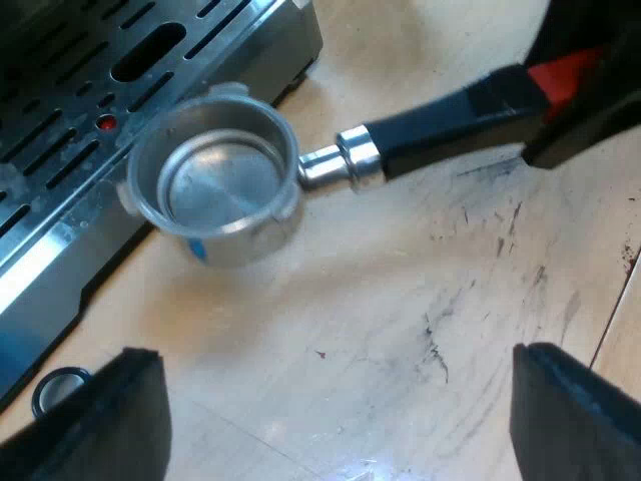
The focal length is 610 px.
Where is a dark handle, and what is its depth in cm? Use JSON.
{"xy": [499, 110], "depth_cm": 23.9}
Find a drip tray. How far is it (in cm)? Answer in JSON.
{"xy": [94, 67], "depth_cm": 34.5}
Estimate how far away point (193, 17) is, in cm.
36.8
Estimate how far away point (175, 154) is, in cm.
25.5
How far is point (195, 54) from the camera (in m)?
0.354
